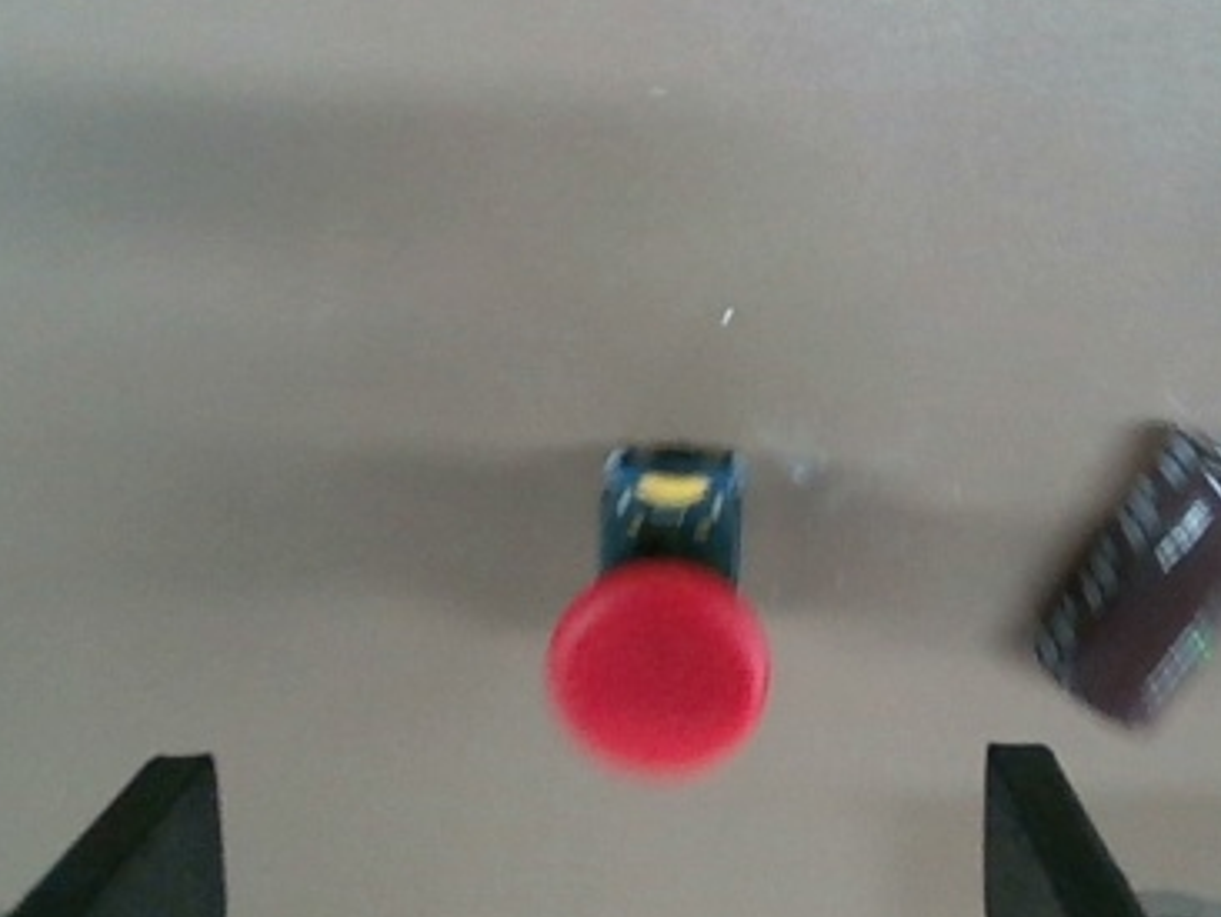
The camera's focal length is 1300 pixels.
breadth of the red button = 0.039 meters.
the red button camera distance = 0.227 meters.
